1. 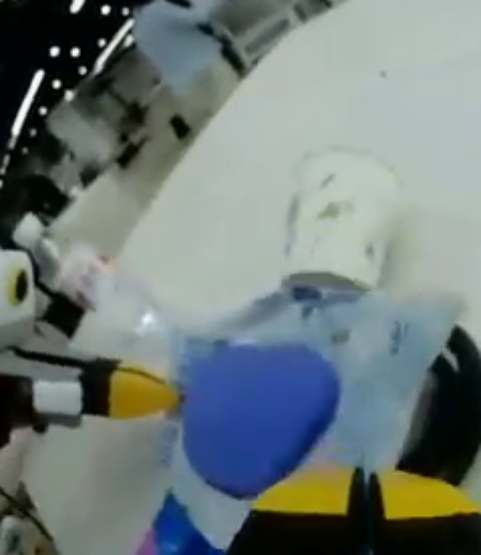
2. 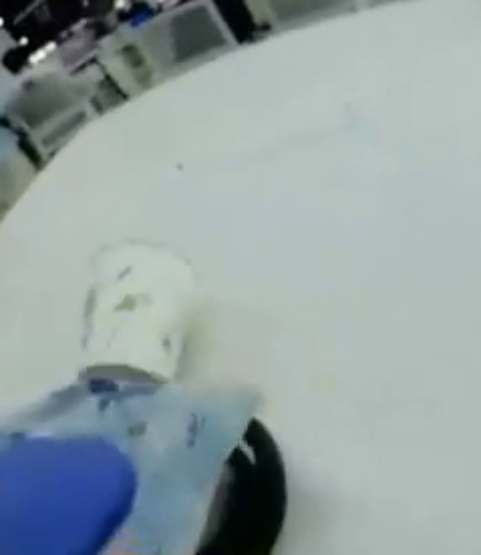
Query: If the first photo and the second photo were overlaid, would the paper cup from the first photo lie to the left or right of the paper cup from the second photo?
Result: Right.
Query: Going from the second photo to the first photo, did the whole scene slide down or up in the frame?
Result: Up.
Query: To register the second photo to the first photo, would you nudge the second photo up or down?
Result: Up.
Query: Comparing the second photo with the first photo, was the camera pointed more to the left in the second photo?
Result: No.
